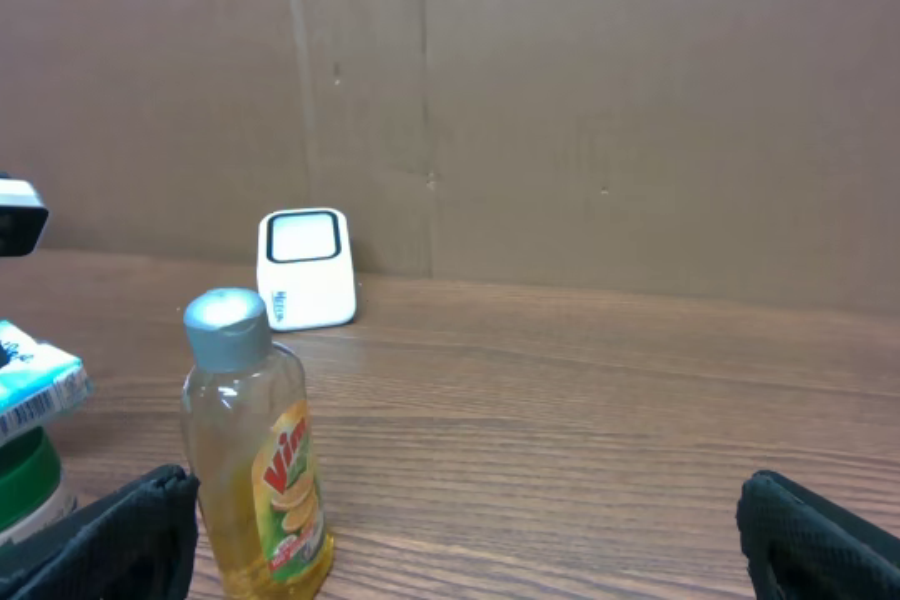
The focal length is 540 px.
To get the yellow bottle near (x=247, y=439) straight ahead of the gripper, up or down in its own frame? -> For pointing at the yellow bottle near (x=247, y=439), the required vertical shift in the gripper's frame is down.
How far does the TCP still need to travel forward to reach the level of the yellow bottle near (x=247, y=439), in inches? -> 4.2 inches from the fingertips.
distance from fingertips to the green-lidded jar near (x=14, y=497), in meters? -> The gap is 0.225 meters.
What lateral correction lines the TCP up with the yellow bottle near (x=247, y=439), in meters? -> For the yellow bottle near (x=247, y=439): 0.099 meters to the left.
